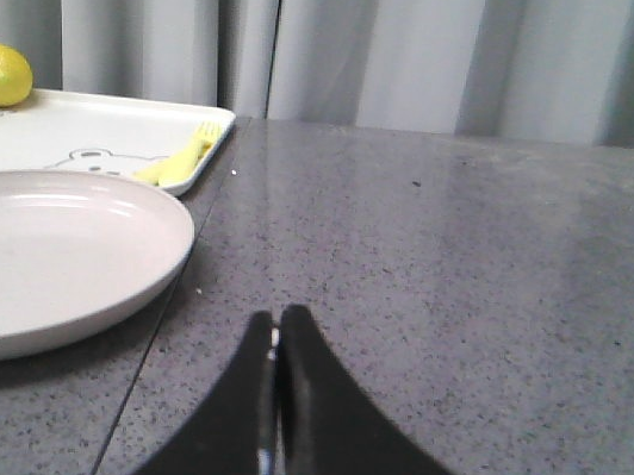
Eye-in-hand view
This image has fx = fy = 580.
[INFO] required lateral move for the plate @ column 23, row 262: left
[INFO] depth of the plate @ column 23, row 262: 33.8 cm
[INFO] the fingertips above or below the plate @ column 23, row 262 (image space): below
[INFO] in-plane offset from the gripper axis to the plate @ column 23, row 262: 14.7 cm left, 8.5 cm down
